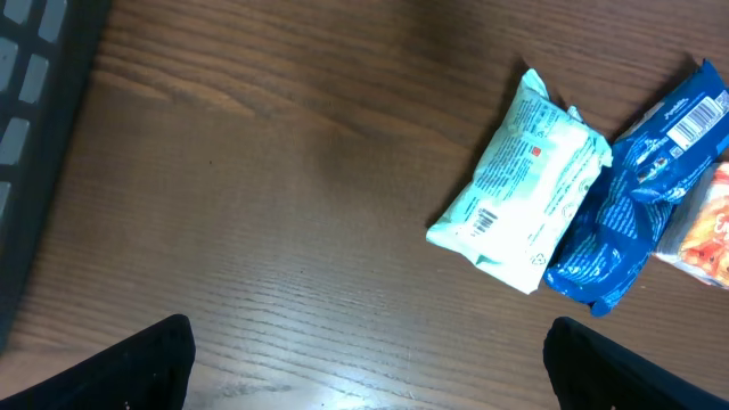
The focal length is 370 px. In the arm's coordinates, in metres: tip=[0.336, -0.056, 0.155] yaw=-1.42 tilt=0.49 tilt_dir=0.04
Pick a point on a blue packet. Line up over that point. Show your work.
Blue packet: pixel (669, 147)
Spot straight below the gripper: (351, 260)
Gap right in the image ≈ 0.205 m
Gap up in the image ≈ 0.079 m
Image right, in the arm's axes = (cos(yaw), sin(yaw)) = (cos(-1.42), sin(-1.42)) = (0.150, -0.989)
Image up, in the arm's axes = (-sin(yaw), cos(yaw)) = (0.989, 0.150)
Move = gap right × image right + gap up × image up = 0.205 × (0.150, -0.989) + 0.079 × (0.989, 0.150) = (0.109, -0.191) m
Target = tip + move = (0.336, -0.056) + (0.109, -0.191) = (0.445, -0.247) m
Distance to move = √(0.109² + (-0.191)²) = 0.220 m
Lined up already (within 0.02 m)? 0.220 ≥ 0.02, so no
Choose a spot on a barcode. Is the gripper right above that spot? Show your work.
Barcode: pixel (704, 115)
Spot straight below the gripper: (351, 260)
Gap right in the image ≈ 0.227 m
Gap up in the image ≈ 0.100 m
Image right, in the arm's axes = (cos(yaw), sin(yaw)) = (cos(-1.42), sin(-1.42)) = (0.150, -0.989)
Image up, in the arm's axes = (-sin(yaw), cos(yaw)) = (0.989, 0.150)
Move = gap right × image right + gap up × image up = 0.227 × (0.150, -0.989) + 0.100 × (0.989, 0.150) = (0.133, -0.210) m
Target = tip + move = (0.336, -0.056) + (0.133, -0.210) = (0.469, -0.266) m
Distance to move = √(0.133² + (-0.210)²) = 0.249 m
Lined up (within 0.02 m)? 0.249 ≥ 0.02, so no
